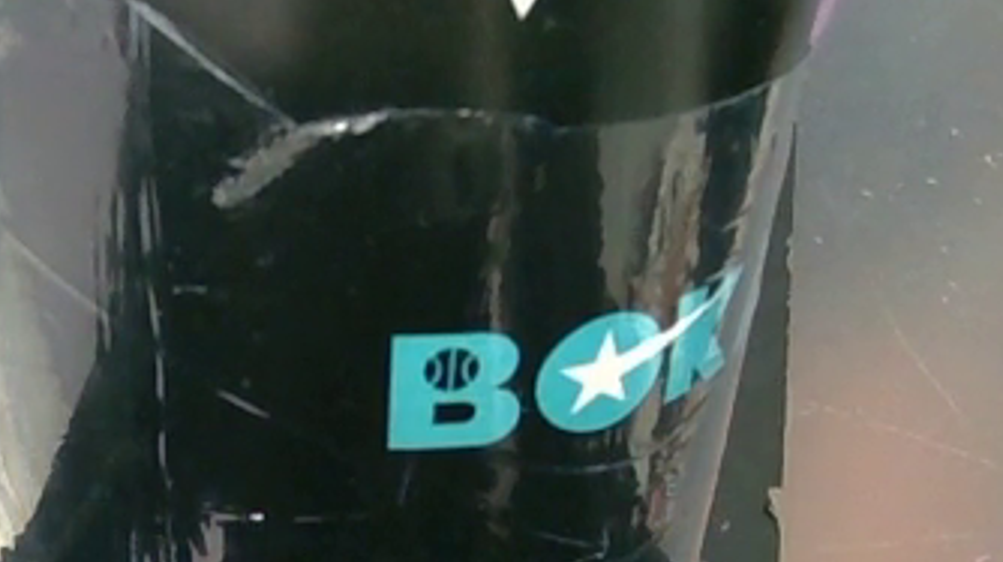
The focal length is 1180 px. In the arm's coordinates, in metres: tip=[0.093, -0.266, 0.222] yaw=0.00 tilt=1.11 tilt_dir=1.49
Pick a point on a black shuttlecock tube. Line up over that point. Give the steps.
Black shuttlecock tube: pixel (355, 7)
Where the gripper would land: (332, 535)
Error right in the image ≈ -0.013 m
Error up in the image ≈ 0.016 m
Image right, in the arm's axes = (cos(yaw), sin(yaw)) = (cos(0.00), sin(0.00)) = (1.000, 0.000)
Image up, in the arm's axes = (-sin(yaw), cos(yaw)) = (0.000, 1.000)
Move = error right × image right + error up × image up = -0.013 × (1.000, 0.000) + 0.016 × (0.000, 1.000) = (-0.013, 0.016) m
Target = tip + move = (0.093, -0.266) + (-0.013, 0.016) = (0.080, -0.250) m
Length of the move = √((-0.013)² + 0.016²) = 0.021 m
Already lined up (within 0.02 m)? 0.021 ≥ 0.02, so no
